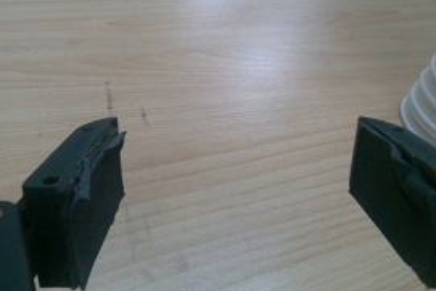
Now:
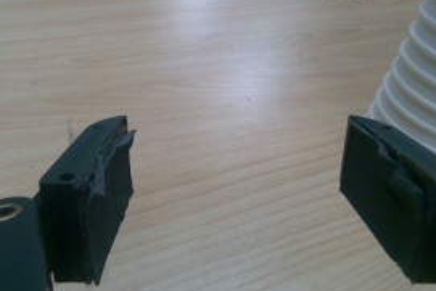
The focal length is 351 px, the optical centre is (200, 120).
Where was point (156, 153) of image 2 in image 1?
[195, 120]
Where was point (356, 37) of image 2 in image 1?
[394, 19]
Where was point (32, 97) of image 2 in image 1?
[69, 57]
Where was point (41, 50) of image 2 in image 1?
[75, 11]
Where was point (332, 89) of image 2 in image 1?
[369, 69]
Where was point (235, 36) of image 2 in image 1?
[270, 9]
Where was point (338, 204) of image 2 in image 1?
hidden
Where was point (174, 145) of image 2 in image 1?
[212, 114]
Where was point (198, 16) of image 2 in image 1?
out of view
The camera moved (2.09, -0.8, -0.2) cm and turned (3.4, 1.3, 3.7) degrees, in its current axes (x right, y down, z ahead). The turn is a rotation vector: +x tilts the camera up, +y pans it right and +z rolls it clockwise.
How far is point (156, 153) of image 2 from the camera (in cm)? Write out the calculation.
Match in image 1: (195, 120)
Lens distortion: small
Without the rotation = (195, 120) rotated by (-3.4, -1.3, -3.7) degrees = (188, 141)
Disparity in x = 188 − 156 = 32 px
Pixels from centre = 188 − 200 = -12 px
Depth = (focal length × move right − pixels from centre × move ahead) / disparity = (351 × 2.09 − (-12) × (-0.2)) / 32 = (733.59 − 2.4) / 32 = 731.19 / 32 = 22.8 cm
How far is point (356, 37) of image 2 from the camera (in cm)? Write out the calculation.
Match in image 1: (394, 19)
Lens distortion: small
Without the rotation = (394, 19) rotated by (-3.4, -1.3, -3.7) degrees = (375, 31)
Disparity in x = 375 − 356 = 19 px
Pixels from centre = 375 − 200 = 175 px
Depth = (focal length × move right − pixels from centre × move ahead) / disparity = (351 × 2.09 − 175 × (-0.2)) / 19 = (733.59 − (-35)) / 19 = 768.59 / 19 = 40.5 cm
